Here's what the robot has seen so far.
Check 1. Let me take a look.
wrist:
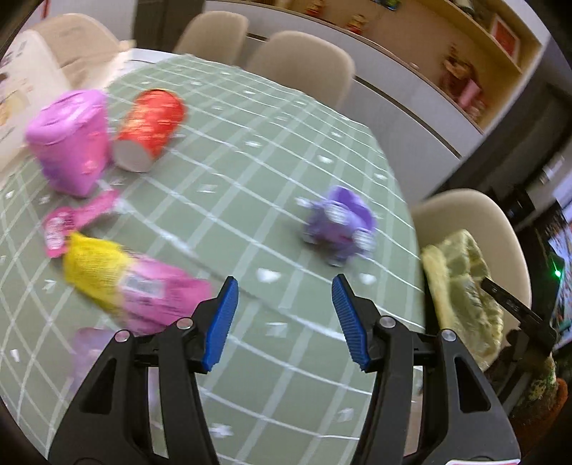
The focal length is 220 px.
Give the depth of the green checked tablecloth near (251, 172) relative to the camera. Approx. 9.7 inches.
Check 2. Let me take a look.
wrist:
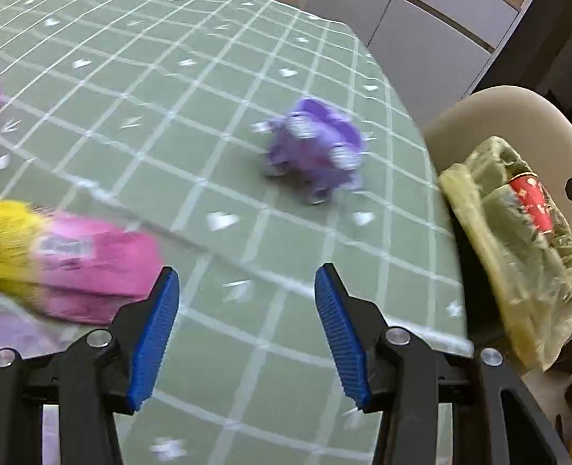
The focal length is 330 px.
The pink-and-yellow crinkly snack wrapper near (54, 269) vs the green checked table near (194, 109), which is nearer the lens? The pink-and-yellow crinkly snack wrapper.
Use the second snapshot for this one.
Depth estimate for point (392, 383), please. Approx. 2.7 inches.
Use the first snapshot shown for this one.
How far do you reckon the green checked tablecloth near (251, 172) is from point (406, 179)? Approx. 43.9 inches.
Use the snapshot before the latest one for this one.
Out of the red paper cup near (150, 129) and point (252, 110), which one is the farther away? Point (252, 110).
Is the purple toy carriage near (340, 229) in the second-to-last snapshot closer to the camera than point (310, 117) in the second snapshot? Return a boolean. True
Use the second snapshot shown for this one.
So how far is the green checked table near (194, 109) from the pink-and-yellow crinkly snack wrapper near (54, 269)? Approx. 7.0 inches.
